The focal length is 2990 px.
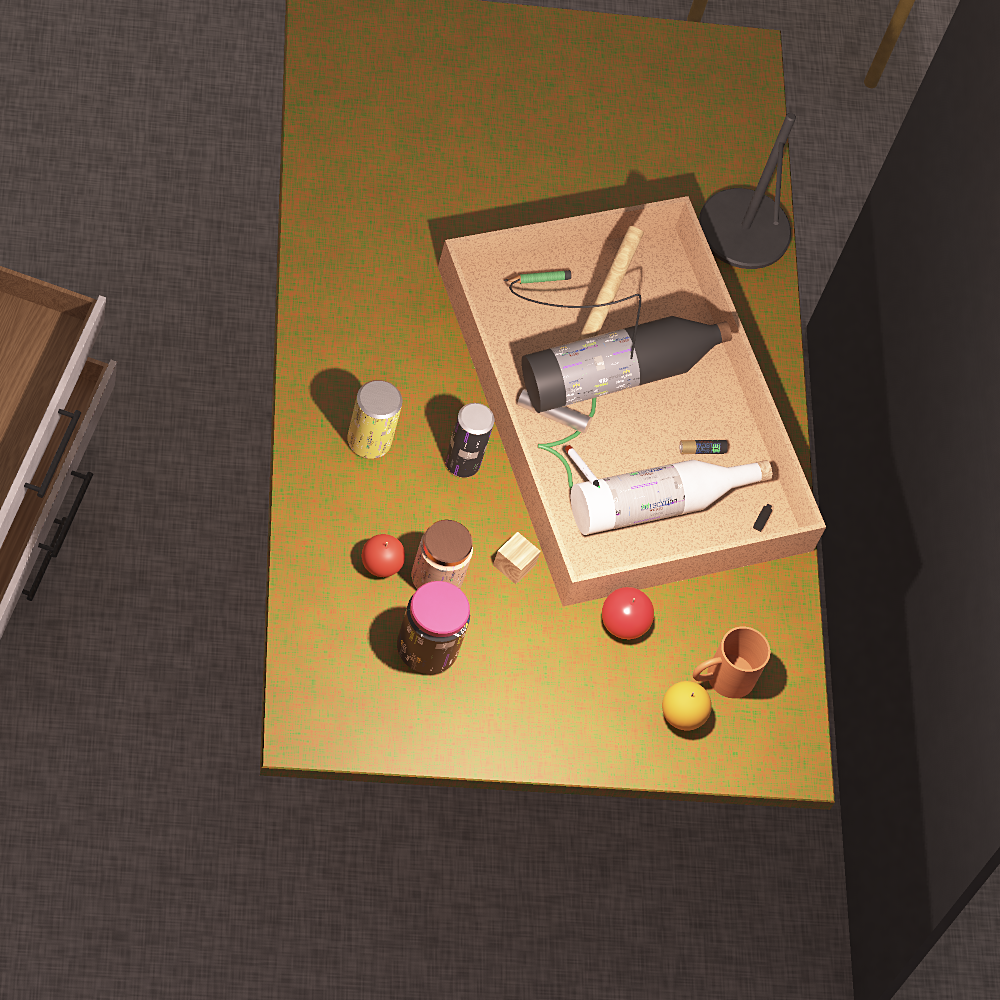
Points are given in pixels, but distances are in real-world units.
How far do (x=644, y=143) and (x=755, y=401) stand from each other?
51.0cm

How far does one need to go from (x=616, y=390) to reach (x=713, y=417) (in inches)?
7.44

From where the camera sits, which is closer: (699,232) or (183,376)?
(699,232)

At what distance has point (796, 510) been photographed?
4447 millimetres

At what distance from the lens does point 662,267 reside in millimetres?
4643

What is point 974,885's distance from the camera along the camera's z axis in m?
4.49

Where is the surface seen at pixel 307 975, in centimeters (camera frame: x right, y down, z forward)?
(-31.7, 78.3, 491.8)

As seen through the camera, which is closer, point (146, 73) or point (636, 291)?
point (636, 291)

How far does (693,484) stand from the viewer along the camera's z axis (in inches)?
172.11

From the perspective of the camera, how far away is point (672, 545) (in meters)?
4.40

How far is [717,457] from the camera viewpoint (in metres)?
4.49

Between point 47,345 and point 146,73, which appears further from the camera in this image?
point 146,73

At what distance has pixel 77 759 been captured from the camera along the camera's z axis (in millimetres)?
5039

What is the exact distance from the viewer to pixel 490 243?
454.8cm

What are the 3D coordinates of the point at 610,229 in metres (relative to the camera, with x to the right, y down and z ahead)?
(0.171, -0.419, 4.626)

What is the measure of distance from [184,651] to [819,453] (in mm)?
1254

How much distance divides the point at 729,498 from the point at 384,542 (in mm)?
547
